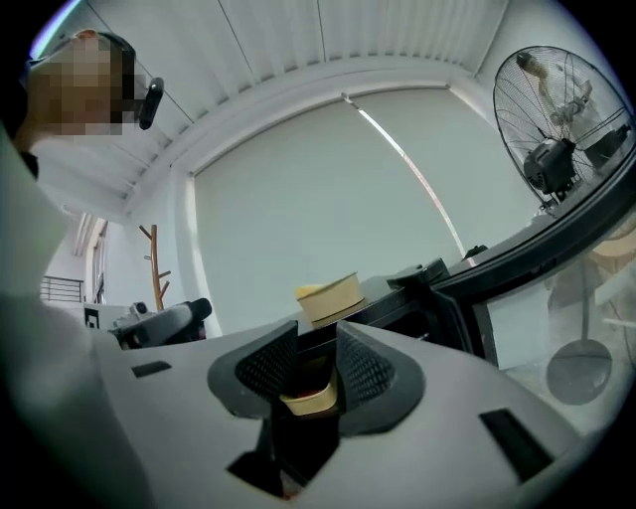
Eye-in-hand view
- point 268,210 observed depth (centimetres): 97
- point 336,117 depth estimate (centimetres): 105
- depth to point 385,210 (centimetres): 88
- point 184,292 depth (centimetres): 72
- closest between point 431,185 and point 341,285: point 341,285
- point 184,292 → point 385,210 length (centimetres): 135
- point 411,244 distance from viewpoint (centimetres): 84
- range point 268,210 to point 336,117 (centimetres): 101
